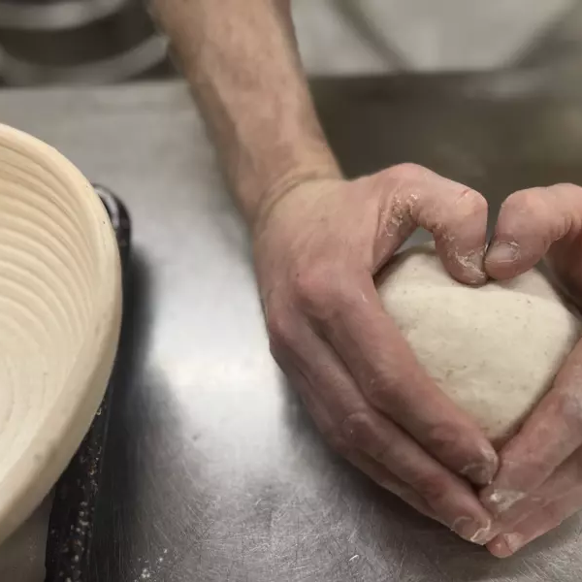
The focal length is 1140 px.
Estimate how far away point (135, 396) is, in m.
0.64
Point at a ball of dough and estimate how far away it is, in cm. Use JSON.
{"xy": [481, 337], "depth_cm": 54.2}
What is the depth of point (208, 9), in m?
0.68
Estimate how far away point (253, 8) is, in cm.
67.4
